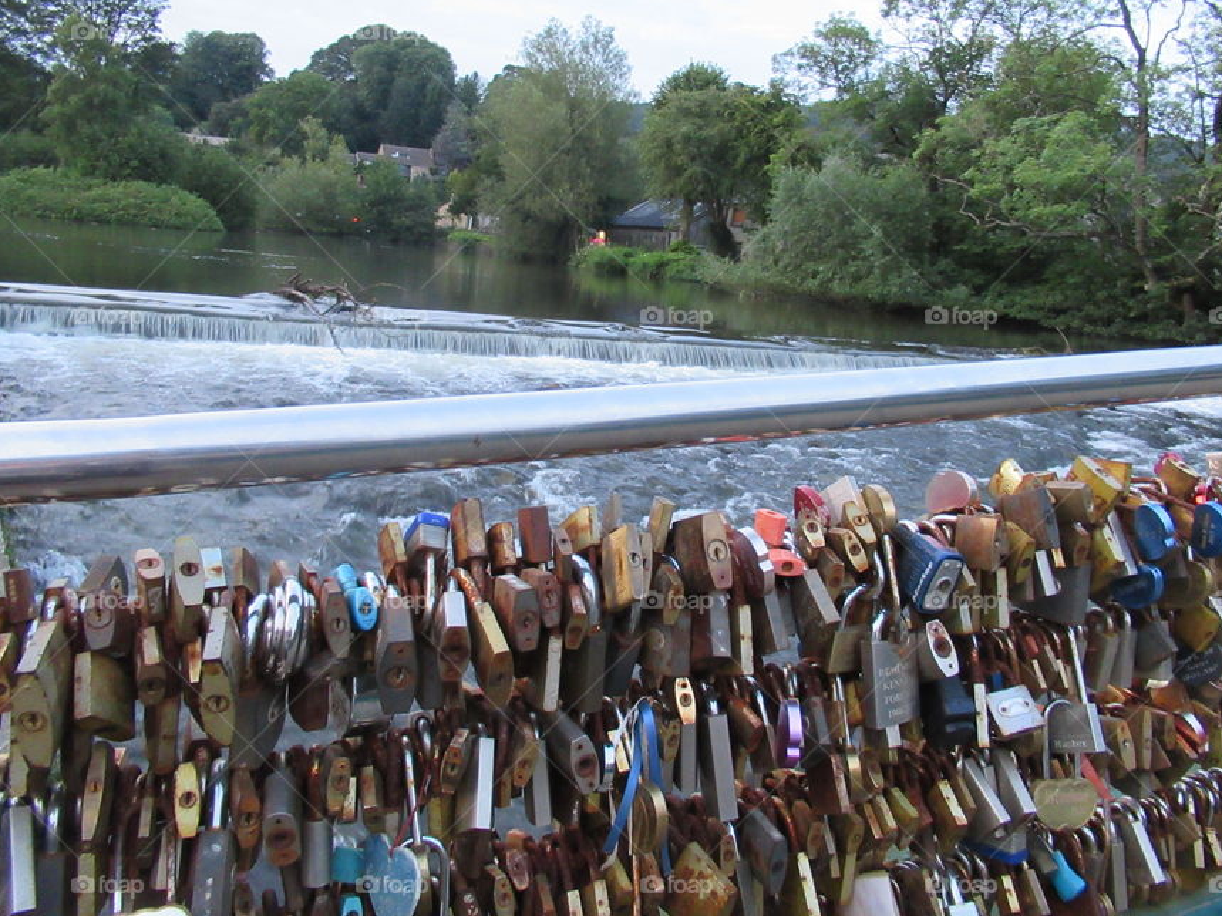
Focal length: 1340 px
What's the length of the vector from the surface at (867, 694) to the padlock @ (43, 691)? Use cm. 40.9 centimetres
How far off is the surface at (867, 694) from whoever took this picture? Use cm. 72.9 centimetres
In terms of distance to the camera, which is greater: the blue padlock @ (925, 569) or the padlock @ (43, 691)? the blue padlock
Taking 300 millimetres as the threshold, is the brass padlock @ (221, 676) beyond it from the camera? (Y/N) Y
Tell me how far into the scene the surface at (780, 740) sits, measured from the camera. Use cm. 70.6 centimetres
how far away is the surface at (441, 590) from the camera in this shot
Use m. 0.631 metres
